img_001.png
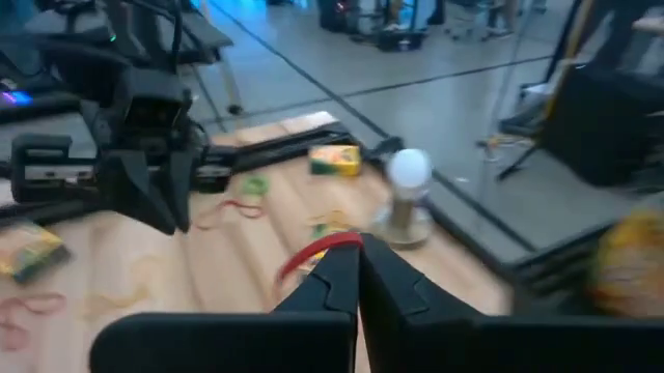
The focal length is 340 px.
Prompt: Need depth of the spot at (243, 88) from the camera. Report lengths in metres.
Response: Roughly 3.37 m.

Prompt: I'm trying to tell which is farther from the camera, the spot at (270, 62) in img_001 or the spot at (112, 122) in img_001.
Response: The spot at (270, 62) in img_001.

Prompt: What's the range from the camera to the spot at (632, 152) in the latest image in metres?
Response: Roughly 1.95 m.

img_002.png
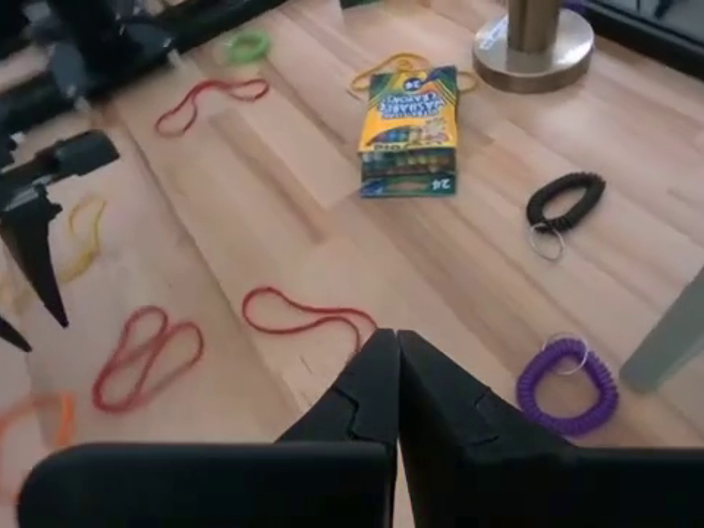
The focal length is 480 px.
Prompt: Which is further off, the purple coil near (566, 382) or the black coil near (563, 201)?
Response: The black coil.

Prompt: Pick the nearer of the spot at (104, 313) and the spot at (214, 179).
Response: The spot at (104, 313).

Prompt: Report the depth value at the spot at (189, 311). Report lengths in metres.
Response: Roughly 0.33 m.

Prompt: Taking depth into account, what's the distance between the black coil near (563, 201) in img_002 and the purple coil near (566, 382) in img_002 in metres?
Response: Roughly 0.13 m.

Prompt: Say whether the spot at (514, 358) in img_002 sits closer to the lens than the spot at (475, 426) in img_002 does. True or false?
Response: False.

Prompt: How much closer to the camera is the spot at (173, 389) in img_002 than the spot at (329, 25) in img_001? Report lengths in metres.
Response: 4.80 m.

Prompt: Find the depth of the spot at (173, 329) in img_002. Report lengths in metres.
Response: Roughly 0.32 m.

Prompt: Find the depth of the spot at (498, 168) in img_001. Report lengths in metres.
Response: Roughly 2.22 m.

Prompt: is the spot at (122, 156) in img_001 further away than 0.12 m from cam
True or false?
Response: True.

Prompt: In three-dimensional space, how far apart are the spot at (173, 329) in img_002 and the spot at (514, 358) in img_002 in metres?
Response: Roughly 0.22 m.

